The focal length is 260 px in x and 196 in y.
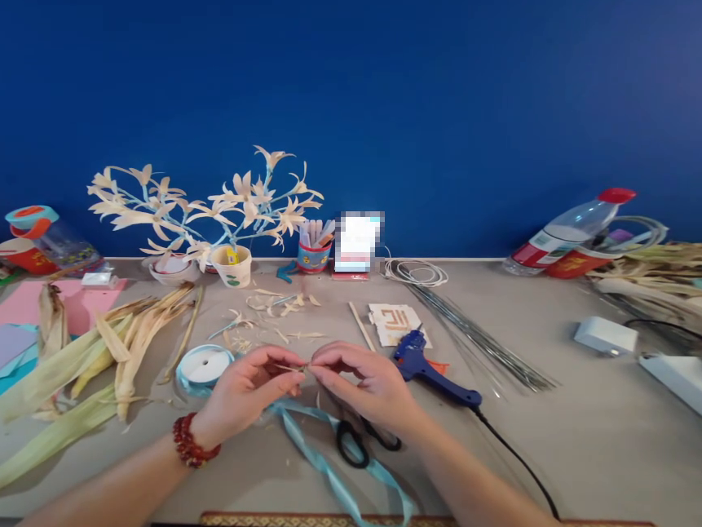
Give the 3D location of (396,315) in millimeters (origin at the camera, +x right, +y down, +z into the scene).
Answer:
(73, 121, 482)

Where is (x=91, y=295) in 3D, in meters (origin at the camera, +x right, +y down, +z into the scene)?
(-0.493, 0.083, 0.373)

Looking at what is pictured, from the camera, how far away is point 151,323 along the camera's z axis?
0.33 m

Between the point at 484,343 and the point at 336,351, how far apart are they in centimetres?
30.6

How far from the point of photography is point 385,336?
1.450 feet

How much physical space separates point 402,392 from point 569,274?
0.55 m

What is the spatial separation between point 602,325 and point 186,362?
64.2cm

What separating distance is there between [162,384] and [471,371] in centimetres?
44.5

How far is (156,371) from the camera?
30.4cm

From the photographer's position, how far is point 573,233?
569mm

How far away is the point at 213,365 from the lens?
1.042 ft

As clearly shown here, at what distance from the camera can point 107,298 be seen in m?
0.38

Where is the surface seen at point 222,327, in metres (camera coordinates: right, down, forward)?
(-0.211, 0.143, 0.383)

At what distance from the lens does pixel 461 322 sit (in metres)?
0.50

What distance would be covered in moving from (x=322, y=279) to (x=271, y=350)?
0.29 meters

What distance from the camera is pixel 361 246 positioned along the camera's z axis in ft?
1.71

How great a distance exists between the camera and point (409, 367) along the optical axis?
0.39m

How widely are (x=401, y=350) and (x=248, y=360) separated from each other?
0.24 m
